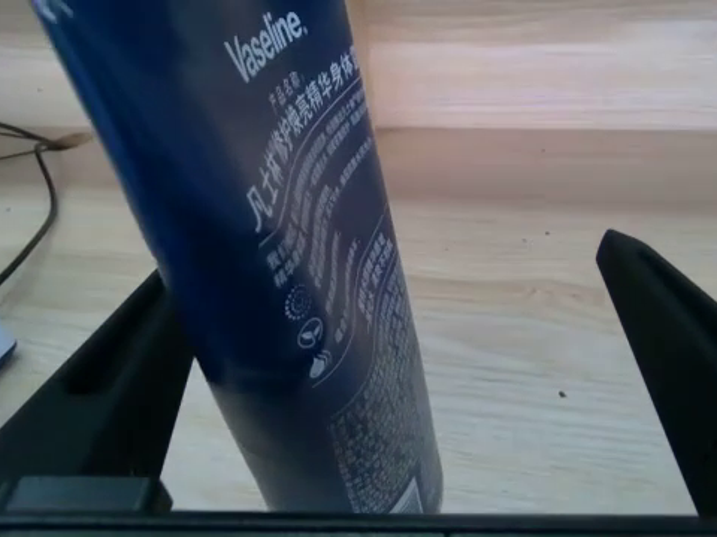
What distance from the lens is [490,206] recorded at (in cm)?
31.6

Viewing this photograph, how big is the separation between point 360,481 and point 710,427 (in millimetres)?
65

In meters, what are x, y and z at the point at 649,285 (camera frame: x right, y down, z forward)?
(0.059, 0.003, 0.096)

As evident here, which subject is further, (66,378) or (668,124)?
(668,124)

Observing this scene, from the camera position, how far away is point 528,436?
19.4 cm

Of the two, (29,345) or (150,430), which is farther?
(29,345)

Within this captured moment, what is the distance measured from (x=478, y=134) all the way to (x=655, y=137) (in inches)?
5.23

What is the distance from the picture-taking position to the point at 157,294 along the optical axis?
0.320ft

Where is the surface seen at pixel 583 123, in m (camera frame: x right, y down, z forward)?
(0.187, -0.121, 0.396)

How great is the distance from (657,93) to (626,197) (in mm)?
127

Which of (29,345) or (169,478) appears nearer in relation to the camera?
(169,478)

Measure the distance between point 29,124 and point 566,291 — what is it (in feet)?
1.965

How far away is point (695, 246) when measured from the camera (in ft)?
0.893

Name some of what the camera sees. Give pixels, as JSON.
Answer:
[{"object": "tube", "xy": [303, 299]}]

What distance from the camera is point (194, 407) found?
0.754 ft

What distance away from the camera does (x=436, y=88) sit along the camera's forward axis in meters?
0.408

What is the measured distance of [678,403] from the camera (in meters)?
0.086

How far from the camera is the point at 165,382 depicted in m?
0.092
